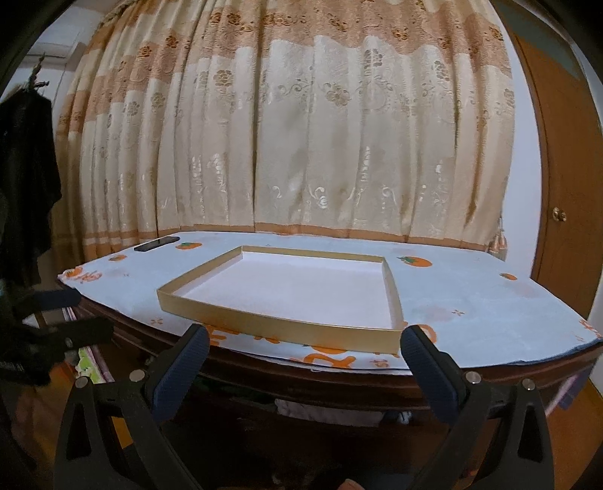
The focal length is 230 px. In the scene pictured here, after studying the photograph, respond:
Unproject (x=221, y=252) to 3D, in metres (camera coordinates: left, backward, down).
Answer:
(0.208, -0.559, -0.019)

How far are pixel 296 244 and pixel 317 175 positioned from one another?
8.96 inches

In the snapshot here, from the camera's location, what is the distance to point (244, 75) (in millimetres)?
586

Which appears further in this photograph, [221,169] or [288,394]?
[221,169]

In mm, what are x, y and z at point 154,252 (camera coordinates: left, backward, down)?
(415, -546, -21)

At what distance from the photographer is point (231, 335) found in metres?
0.236

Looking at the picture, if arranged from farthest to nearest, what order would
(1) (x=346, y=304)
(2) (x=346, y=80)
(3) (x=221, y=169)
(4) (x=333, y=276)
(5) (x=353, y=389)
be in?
(3) (x=221, y=169) > (2) (x=346, y=80) > (4) (x=333, y=276) > (1) (x=346, y=304) > (5) (x=353, y=389)

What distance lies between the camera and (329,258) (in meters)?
0.466

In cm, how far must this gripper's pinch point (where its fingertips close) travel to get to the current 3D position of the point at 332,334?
9.9

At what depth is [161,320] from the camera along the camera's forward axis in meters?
0.247

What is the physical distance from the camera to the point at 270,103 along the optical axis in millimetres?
616

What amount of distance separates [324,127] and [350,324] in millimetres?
602

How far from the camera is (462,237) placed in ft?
2.105

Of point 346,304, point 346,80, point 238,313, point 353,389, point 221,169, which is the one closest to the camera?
point 353,389

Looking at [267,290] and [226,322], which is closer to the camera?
[226,322]

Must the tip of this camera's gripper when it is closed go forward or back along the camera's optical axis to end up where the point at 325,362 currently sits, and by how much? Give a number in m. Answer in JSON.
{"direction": "forward", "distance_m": 0.071}

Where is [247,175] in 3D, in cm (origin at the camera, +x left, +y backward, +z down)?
(18.9, -71.9, -28.0)

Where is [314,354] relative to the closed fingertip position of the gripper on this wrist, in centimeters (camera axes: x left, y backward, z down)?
(-0.9, -8.3, 5.5)

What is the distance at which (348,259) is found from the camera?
458 millimetres

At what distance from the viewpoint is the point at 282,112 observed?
2.070 ft

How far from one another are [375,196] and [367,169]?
8.8 centimetres

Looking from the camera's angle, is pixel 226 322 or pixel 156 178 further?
pixel 156 178

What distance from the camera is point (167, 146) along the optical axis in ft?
2.340

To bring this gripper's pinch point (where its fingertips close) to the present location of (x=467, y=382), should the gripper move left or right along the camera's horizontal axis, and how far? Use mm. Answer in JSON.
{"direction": "right", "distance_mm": 58}

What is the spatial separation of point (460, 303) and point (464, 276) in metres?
0.151

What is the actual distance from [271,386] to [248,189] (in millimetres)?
665

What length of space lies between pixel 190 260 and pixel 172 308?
0.252m
